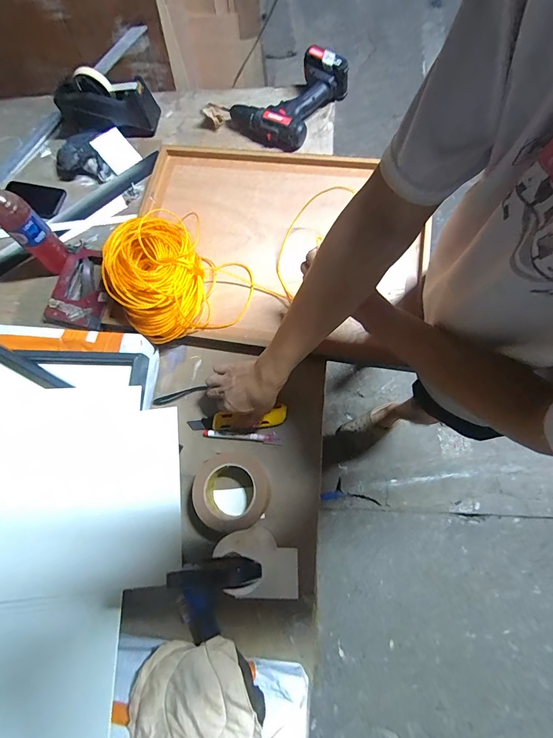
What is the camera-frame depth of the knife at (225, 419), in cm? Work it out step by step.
Opposite edges: (190, 427), (287, 414)
Real size across the line of sight ~ 16.9 cm
Size in pixels = sqrt((287 - 190)**2 + (427 - 414)**2) = 98 px
Focal length ~ 360 px
Depth = focal length * real size / size in pixels = 360 * 16.9 / 98 = 62.1 cm
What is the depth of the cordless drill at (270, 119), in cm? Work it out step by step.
Opposite edges: (215, 128), (342, 56)
Real size across the line of sight ~ 32.3 cm
Size in pixels = sqrt((342 - 215)**2 + (128 - 56)**2) = 146 px
Depth = focal length * real size / size in pixels = 360 * 32.3 / 146 = 79.6 cm
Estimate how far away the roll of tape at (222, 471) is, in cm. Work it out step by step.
Opposite edges: (227, 452), (227, 534)
Real size across the line of sight ~ 12.9 cm
Size in pixels = 534 - 452 = 82 px
Depth = focal length * real size / size in pixels = 360 * 12.9 / 82 = 56.6 cm
